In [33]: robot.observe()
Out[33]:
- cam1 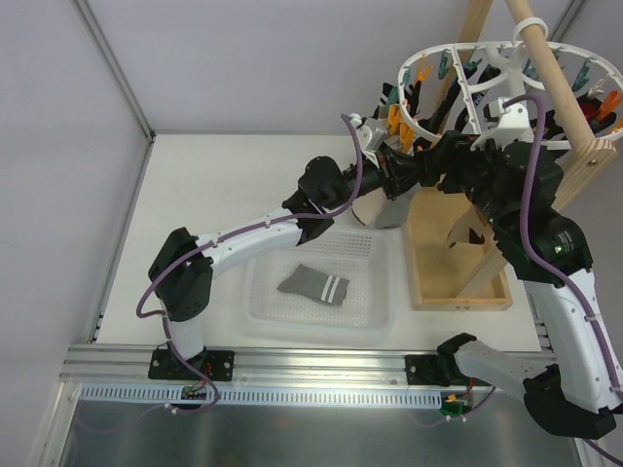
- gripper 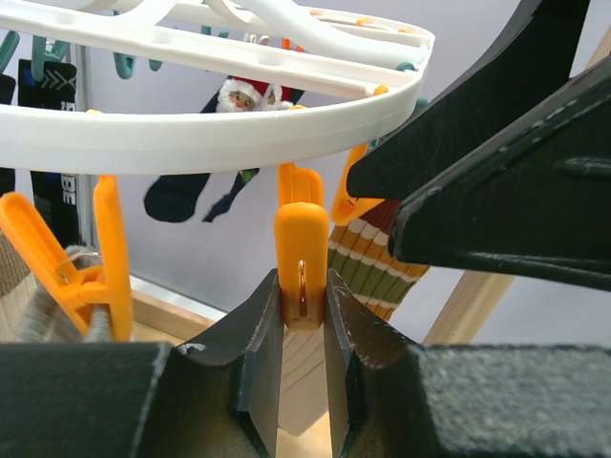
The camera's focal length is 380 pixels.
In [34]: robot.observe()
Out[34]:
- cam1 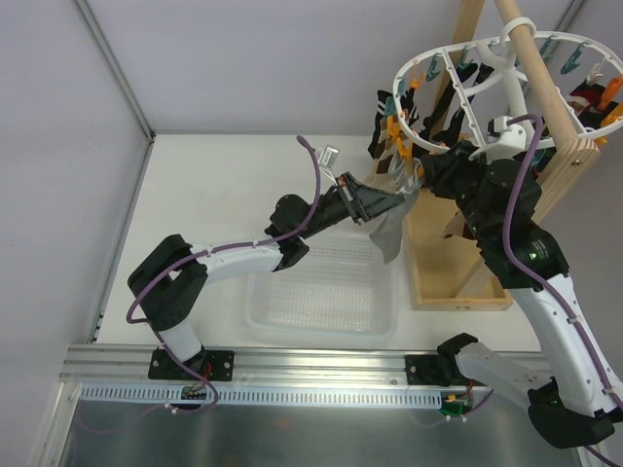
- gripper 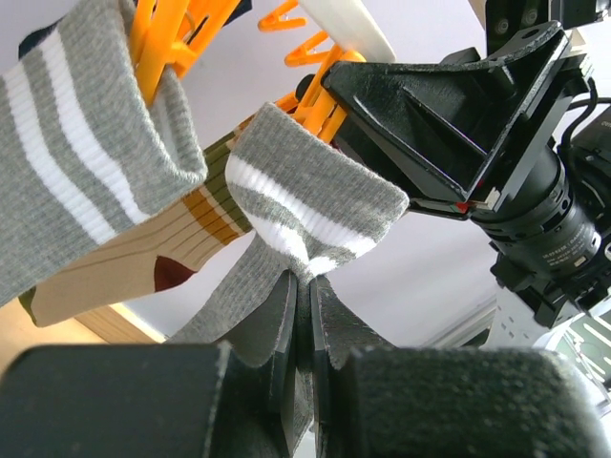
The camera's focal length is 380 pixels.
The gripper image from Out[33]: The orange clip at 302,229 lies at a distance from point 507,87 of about 4 in.
